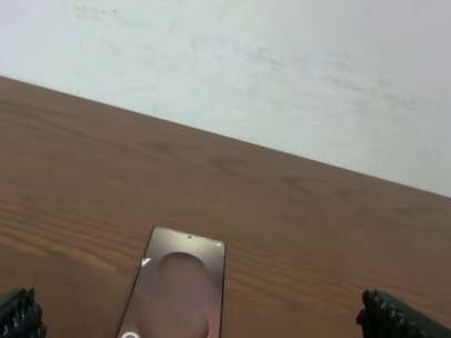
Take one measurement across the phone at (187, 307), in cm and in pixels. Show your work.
True size ≈ 7.7 cm
Edges: (128, 304), (221, 310)
Apparent size = √((221 - 128)² + (310 - 304)²) = 93 px
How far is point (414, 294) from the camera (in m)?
0.404
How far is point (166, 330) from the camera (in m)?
0.273
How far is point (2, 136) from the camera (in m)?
0.434
